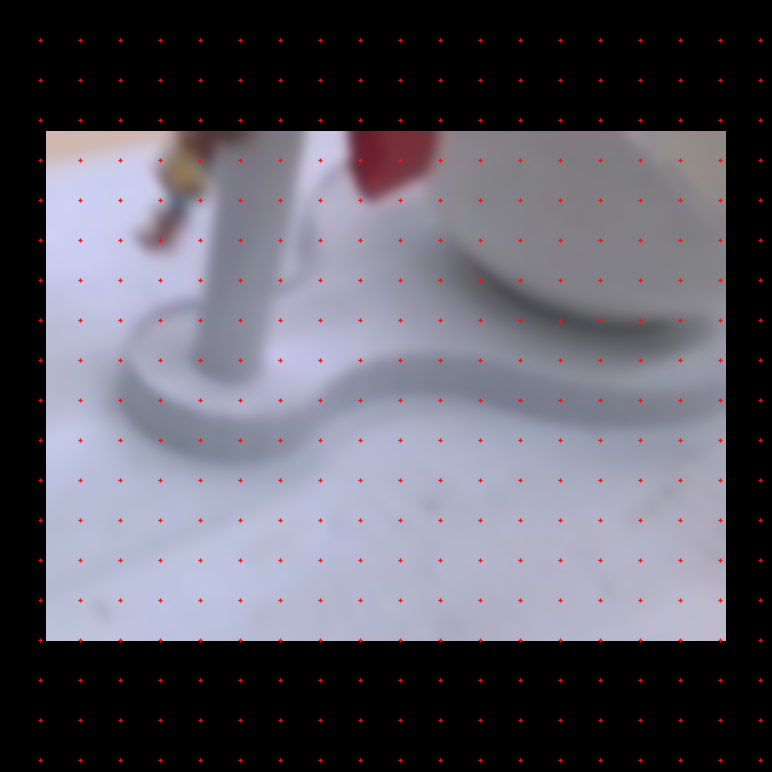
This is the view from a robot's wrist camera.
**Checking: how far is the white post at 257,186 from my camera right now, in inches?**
I'd say 10.1 inches.

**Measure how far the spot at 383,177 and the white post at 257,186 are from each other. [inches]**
~1.2 inches

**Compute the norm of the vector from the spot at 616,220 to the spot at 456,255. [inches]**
It's about 3.2 inches.

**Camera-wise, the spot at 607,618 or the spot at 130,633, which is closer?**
The spot at 130,633, I think.

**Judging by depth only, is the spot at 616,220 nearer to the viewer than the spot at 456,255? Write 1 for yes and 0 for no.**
1

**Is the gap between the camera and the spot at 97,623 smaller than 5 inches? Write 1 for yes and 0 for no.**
0

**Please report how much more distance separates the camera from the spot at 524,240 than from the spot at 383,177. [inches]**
Close to 2.5 inches.

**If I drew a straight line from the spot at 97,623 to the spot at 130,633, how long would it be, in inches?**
Approximately 0.3 inches.

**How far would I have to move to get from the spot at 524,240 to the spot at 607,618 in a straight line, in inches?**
It comes to 4.5 inches.

